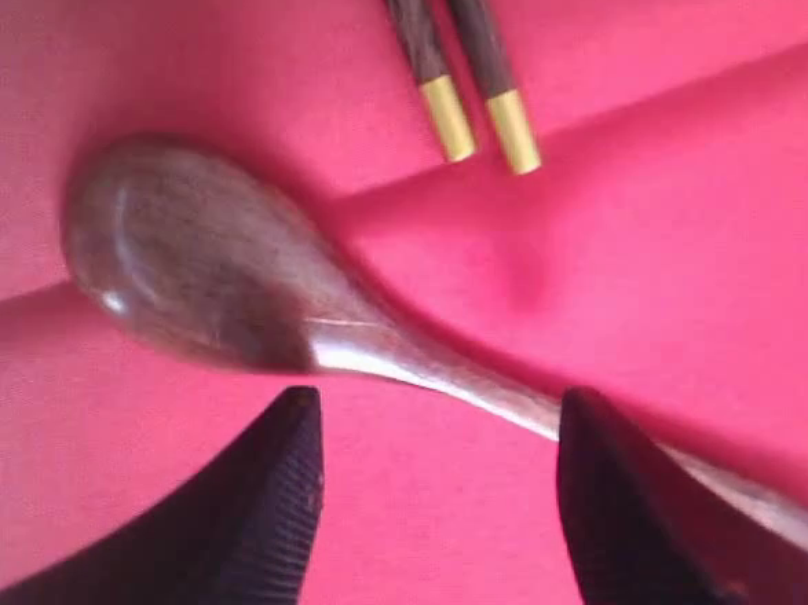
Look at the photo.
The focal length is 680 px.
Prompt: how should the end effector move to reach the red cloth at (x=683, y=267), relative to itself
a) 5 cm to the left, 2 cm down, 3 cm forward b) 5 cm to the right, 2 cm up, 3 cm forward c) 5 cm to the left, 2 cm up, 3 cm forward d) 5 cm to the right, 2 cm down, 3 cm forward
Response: b

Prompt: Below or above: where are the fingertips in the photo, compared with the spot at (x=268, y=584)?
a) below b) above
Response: b

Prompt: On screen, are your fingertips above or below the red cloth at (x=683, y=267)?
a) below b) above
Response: a

